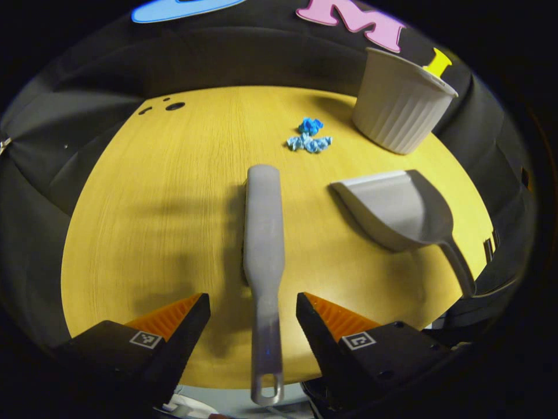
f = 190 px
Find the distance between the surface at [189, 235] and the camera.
approximately 7.5 in
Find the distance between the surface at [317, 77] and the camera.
approximately 16.8 in
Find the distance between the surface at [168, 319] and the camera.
approximately 3.2 in
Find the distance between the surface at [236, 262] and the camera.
approximately 7.2 in
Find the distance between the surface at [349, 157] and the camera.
approximately 12.1 in
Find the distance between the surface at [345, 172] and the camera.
approximately 11.2 in
